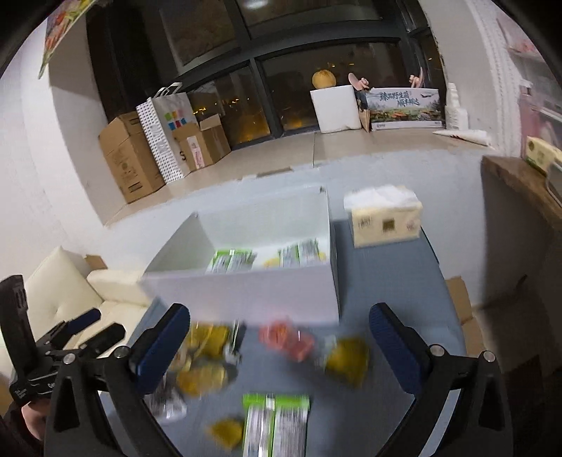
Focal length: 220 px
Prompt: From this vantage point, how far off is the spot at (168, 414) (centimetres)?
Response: 20.1 cm.

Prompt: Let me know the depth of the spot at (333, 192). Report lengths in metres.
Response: 0.486 m.

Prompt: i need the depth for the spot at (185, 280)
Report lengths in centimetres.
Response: 26.0 cm.

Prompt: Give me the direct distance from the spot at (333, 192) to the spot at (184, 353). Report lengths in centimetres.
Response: 44.5 cm.

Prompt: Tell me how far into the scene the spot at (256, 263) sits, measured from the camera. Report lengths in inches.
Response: 16.6 in.

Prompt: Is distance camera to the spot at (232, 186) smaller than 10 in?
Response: No.

